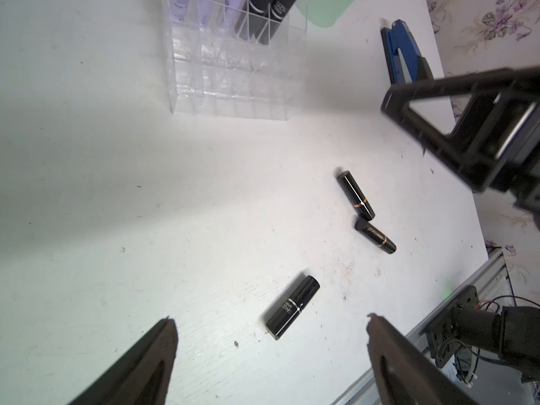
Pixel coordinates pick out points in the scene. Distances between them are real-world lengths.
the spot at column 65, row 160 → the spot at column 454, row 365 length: 65.0 centimetres
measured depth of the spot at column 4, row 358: 16.3 centimetres
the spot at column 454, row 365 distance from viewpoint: 42.3 centimetres
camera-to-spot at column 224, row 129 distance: 26.2 centimetres
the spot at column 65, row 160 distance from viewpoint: 19.1 centimetres
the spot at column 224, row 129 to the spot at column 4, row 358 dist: 24.6 centimetres
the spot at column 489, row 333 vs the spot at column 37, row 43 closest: the spot at column 37, row 43
